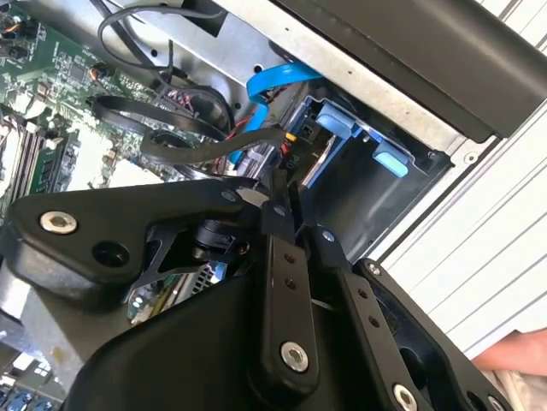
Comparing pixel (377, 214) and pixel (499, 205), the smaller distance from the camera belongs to pixel (377, 214).
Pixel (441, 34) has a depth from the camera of 11.9 centimeters.
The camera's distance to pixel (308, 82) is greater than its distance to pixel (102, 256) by 7.5 centimeters.
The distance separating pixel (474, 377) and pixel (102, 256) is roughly 9.4 centimeters.
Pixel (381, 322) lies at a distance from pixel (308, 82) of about 10.3 centimeters.
